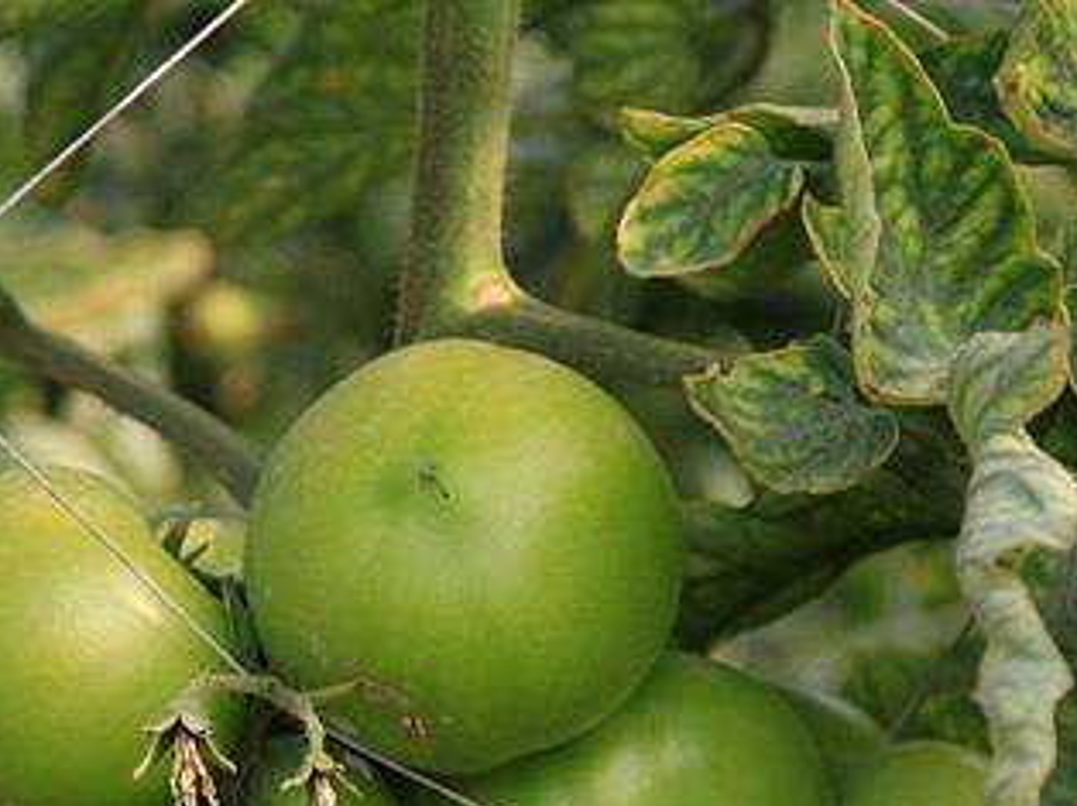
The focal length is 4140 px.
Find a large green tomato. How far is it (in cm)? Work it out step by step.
Pixel: (464, 553)
Endpoints: (255, 516), (677, 591)
Span in the image = sqrt((677 - 255)^2 + (591 - 516)^2) = 429 px
Real span: about 7.6 cm
Depth = focal length * real span / span in the image = 4140 * 7.6 / 429 = 73.3 cm
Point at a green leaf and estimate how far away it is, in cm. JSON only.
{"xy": [1068, 667], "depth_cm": 67.5}
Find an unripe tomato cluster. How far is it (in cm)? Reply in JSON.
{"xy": [495, 701], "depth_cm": 73.9}
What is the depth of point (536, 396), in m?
0.745
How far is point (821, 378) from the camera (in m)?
0.737
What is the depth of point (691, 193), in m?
0.749
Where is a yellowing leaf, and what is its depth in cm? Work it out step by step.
Pixel: (704, 204)
Endpoints: (619, 258), (776, 156)
Span in the image = sqrt((776 - 619)^2 + (258 - 156)^2) = 187 px
Real span: about 3.4 cm
Depth = focal length * real span / span in the image = 4140 * 3.4 / 187 = 75.3 cm
